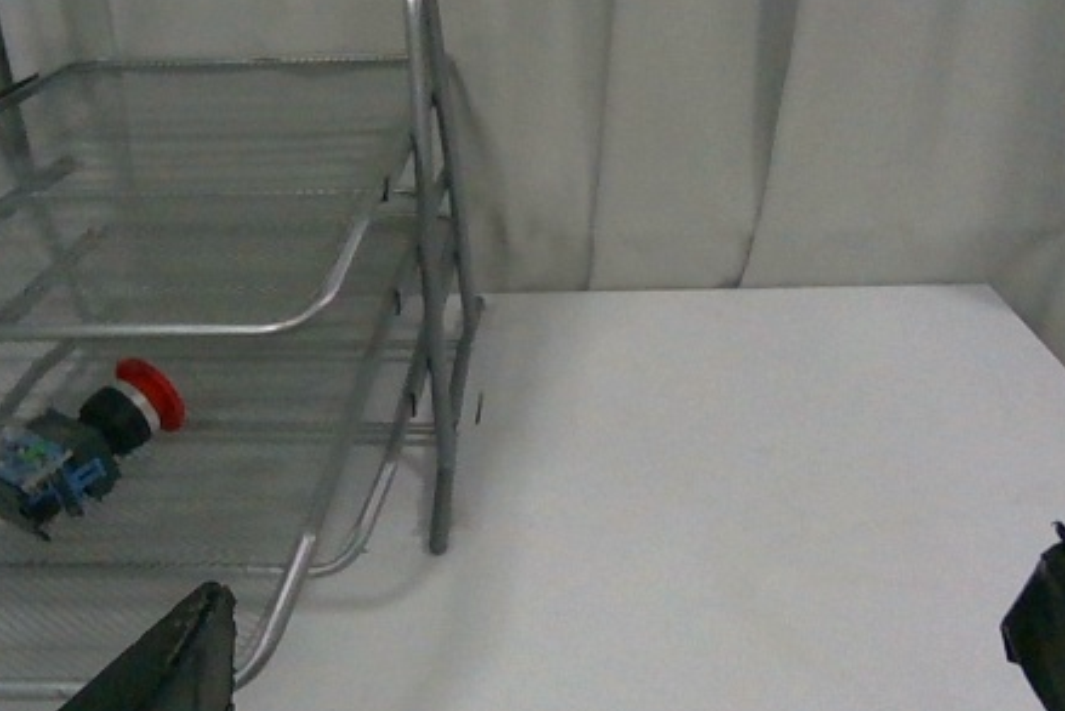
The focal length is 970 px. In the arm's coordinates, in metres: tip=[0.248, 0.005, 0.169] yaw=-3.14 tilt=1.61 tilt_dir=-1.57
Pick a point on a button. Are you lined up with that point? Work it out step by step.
Button: at (81, 445)
Where the gripper would land, going straight down: below the picture
Offset right in the picture ~ -0.185 m
Offset up in the picture ~ 0.246 m
Picture right, in the arm's axes = (cos(yaw), sin(yaw)) = (cos(-3.14), sin(-3.14)) = (-1.000, -0.002)
Picture up, in the arm's axes = (-sin(yaw), cos(yaw)) = (0.002, -1.000)
Move = offset right * picture right + offset up * picture up = -0.185 * (-1.000, -0.002) + 0.246 * (0.002, -1.000) = (0.185, -0.246) m
Target = tip + move = (0.248, 0.005) + (0.185, -0.246) = (0.433, -0.241) m
Distance to move = sqrt(0.185**2 + (-0.246)**2) = 0.308 m
Lined up (within 0.02 m)? 0.308 >= 0.02, so no
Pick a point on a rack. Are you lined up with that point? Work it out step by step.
Rack: at (437, 384)
Where the gripper would land, going straight down: below the picture
Offset right in the picture ~ -0.052 m
Offset up in the picture ~ 0.360 m
Picture right, in the arm's axes = (cos(yaw), sin(yaw)) = (cos(-3.14), sin(-3.14)) = (-1.000, -0.002)
Picture up, in the arm's axes = (-sin(yaw), cos(yaw)) = (0.002, -1.000)
Move = offset right * picture right + offset up * picture up = -0.052 * (-1.000, -0.002) + 0.360 * (0.002, -1.000) = (0.053, -0.360) m
Target = tip + move = (0.248, 0.005) + (0.053, -0.360) = (0.301, -0.355) m
Distance to move = sqrt(0.053**2 + (-0.360)**2) = 0.364 m
Lined up (within 0.02 m)? 0.364 >= 0.02, so no
